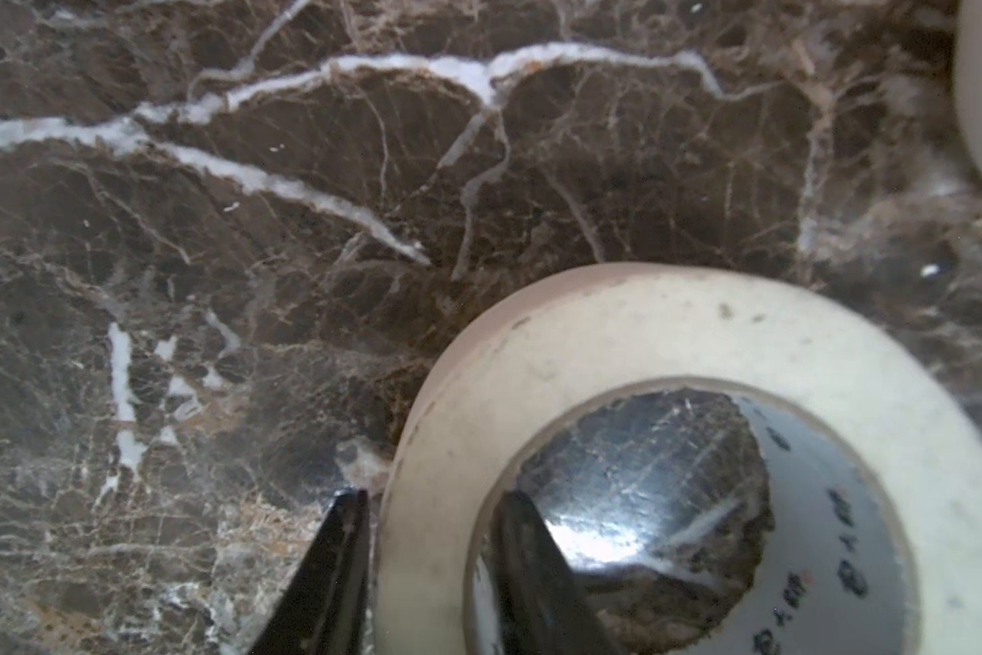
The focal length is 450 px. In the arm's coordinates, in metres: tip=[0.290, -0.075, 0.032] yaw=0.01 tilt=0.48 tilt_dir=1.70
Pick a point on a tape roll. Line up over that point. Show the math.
Tape roll: pixel (894, 539)
Spot straight below the gripper: (432, 513)
Offset right in the picture ≈ 0.082 m
Offset up in the picture ≈ 0.004 m
Picture right, in the arm's axes = (cos(yaw), sin(yaw)) = (cos(0.01), sin(0.01)) = (1.000, 0.010)
Picture up, in the arm's axes = (-sin(yaw), cos(yaw)) = (-0.010, 1.000)
Move = offset right * picture right + offset up * picture up = 0.082 * (1.000, 0.010) + 0.004 * (-0.010, 1.000) = (0.082, 0.005) m
Target = tip + move = (0.290, -0.075) + (0.082, 0.005) = (0.372, -0.070) m
Distance to move = sqrt(0.082^2 + 0.005^2) = 0.082 m
Lined up before the move (within 0.02 m)? 0.082 >= 0.02, so no
